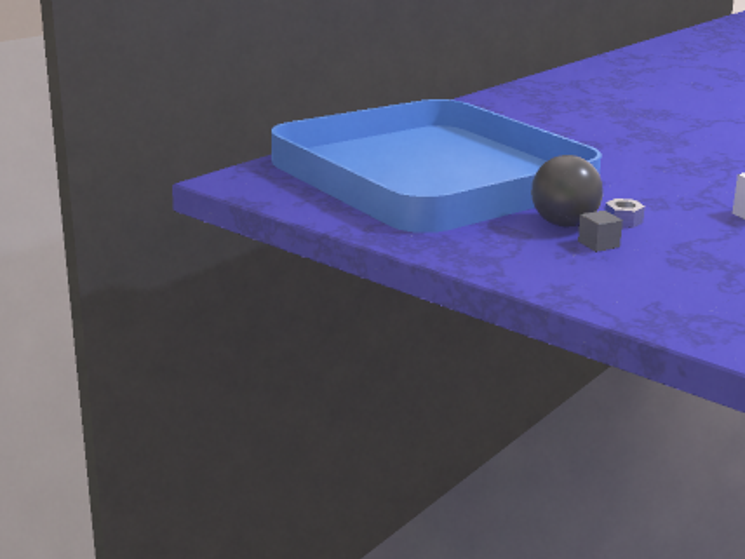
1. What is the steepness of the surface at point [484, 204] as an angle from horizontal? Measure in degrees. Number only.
90
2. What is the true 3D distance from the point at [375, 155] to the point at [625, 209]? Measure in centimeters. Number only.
30.6
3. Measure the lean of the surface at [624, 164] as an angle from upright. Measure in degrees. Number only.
90
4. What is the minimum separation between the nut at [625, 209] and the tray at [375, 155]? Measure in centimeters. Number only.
5.7
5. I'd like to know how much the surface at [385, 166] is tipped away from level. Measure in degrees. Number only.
0
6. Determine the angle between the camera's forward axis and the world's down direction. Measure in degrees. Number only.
66
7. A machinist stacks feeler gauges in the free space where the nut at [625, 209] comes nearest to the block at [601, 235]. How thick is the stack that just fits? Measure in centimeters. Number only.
3.3
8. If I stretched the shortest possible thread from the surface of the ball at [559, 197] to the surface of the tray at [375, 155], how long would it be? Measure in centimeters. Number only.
1.6
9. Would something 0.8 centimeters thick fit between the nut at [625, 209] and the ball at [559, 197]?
yes
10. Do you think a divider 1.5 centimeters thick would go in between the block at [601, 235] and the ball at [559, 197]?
no
